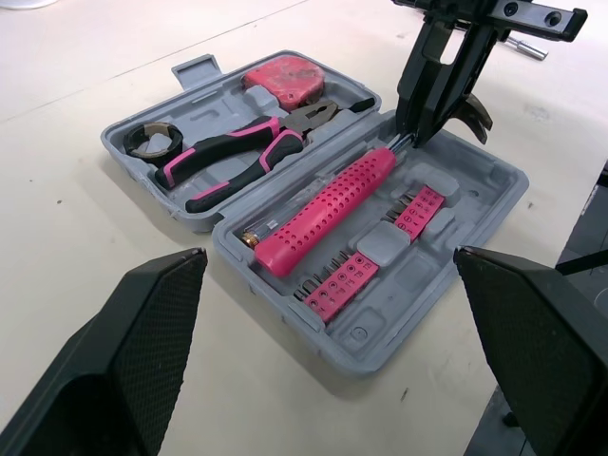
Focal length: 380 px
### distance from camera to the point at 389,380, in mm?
Seen from the camera, the point at 389,380 lies at a depth of 182 mm.

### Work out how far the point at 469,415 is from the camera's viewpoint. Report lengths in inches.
The estimated depth of the point at 469,415 from the camera is 6.8 in.

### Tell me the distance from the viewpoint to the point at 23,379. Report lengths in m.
From where the picture was taken, the point at 23,379 is about 0.181 m away.

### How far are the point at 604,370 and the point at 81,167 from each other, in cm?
The 3D distance between the point at 604,370 and the point at 81,167 comes to 31.2 cm.

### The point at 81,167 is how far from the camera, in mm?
The point at 81,167 sits 277 mm from the camera.

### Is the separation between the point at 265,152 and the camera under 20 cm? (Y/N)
N

